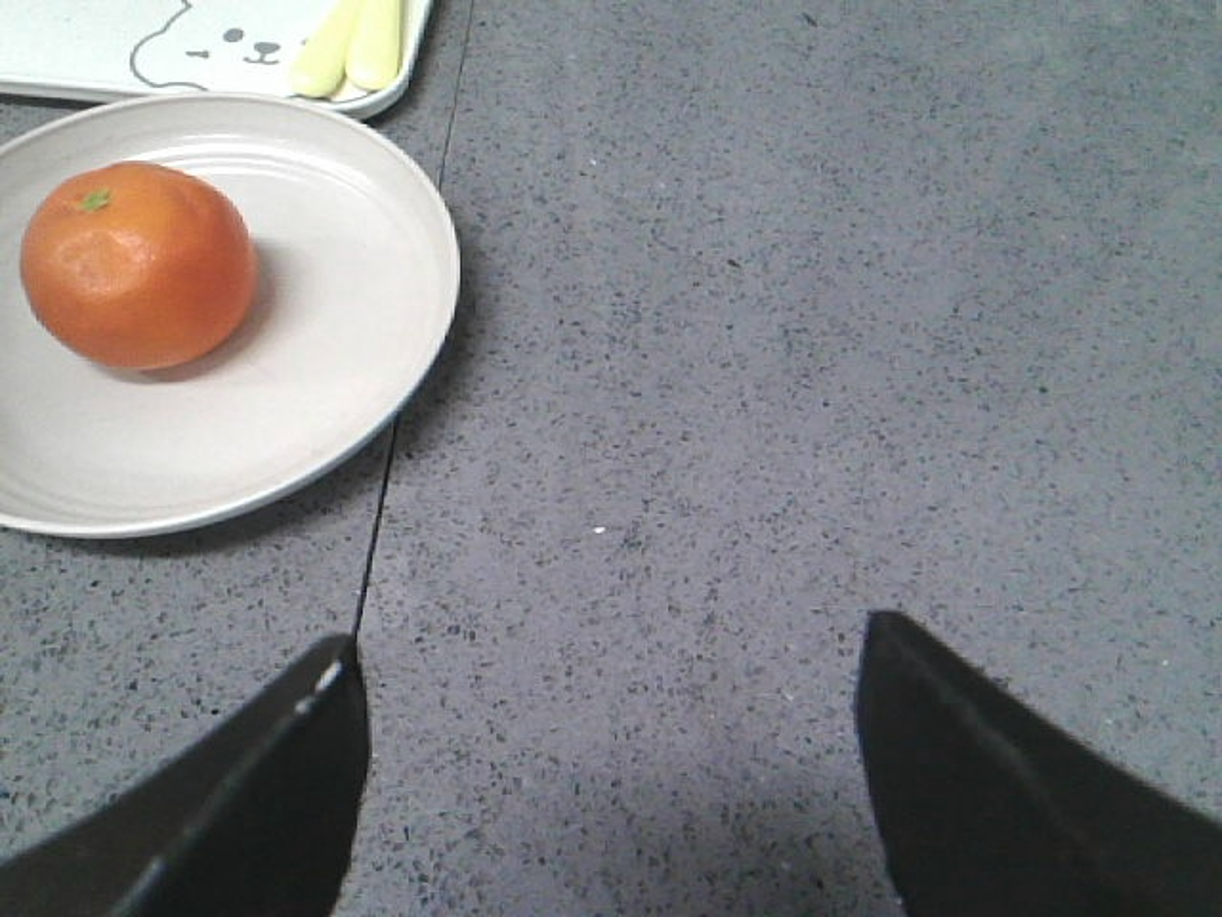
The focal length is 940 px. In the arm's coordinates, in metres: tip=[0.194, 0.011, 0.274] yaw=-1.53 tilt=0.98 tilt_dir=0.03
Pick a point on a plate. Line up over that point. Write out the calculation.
Plate: pixel (111, 453)
Where the gripper would land: (620, 915)
Gap right in the picture: about -0.166 m
Gap up in the picture: about 0.138 m
Picture right, in the arm's axes = (cos(yaw), sin(yaw)) = (cos(-1.53), sin(-1.53)) = (0.041, -0.999)
Picture up, in the arm's axes = (-sin(yaw), cos(yaw)) = (0.999, 0.041)
Move = gap right * picture right + gap up * picture up = -0.166 * (0.041, -0.999) + 0.138 * (0.999, 0.041) = (0.131, 0.171) m
Goal = tip + move = (0.194, 0.011) + (0.131, 0.171) = (0.325, 0.182) m
Distance to move = sqrt(0.131^2 + 0.171^2) = 0.215 m
Lined up to begin with (within 0.02 m)? 0.215 >= 0.02, so no
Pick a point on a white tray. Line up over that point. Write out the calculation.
White tray: pixel (65, 48)
Where the gripper would land: (620, 915)
Gap right in the picture: about -0.244 m
Gap up in the picture: about 0.352 m
Picture right, in the arm's axes = (cos(yaw), sin(yaw)) = (cos(-1.53), sin(-1.53)) = (0.041, -0.999)
Picture up, in the arm's axes = (-sin(yaw), cos(yaw)) = (0.999, 0.041)
Move = gap right * picture right + gap up * picture up = -0.244 * (0.041, -0.999) + 0.352 * (0.999, 0.041) = (0.342, 0.258) m
Goal = tip + move = (0.194, 0.011) + (0.342, 0.258) = (0.536, 0.269) m
Distance to move = sqrt(0.342^2 + 0.258^2) = 0.428 m
Lined up to begin with (within 0.02 m)? 0.428 >= 0.02, so no
